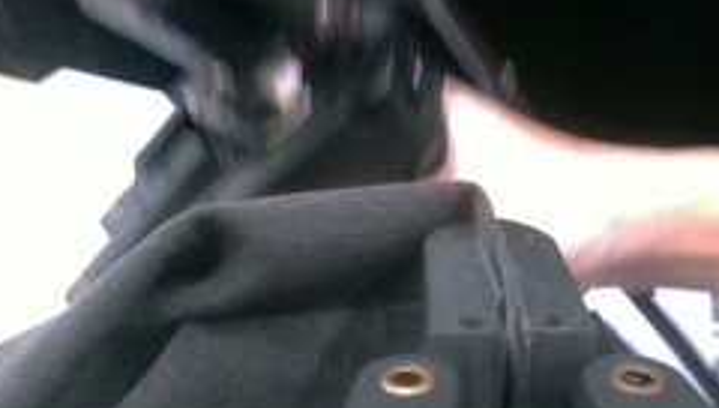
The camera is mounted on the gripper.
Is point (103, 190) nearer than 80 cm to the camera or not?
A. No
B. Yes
B

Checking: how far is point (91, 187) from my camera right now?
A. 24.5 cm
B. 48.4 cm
B

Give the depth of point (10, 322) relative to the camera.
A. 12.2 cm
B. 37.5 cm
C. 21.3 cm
B

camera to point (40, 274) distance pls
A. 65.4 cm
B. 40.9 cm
B

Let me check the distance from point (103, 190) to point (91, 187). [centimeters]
0.9 cm

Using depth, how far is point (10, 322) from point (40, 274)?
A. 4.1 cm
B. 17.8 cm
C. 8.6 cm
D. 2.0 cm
A

